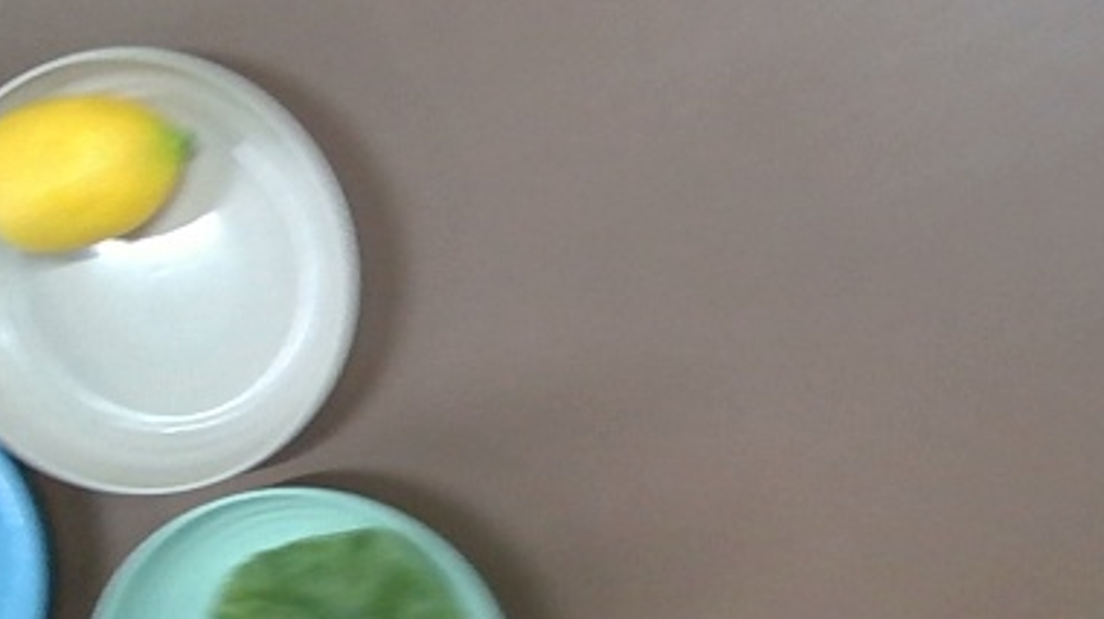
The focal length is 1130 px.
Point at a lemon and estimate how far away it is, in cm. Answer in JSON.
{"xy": [68, 170], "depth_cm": 45.7}
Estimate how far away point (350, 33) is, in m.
0.50
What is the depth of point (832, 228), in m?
0.51
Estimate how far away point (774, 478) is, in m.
0.52
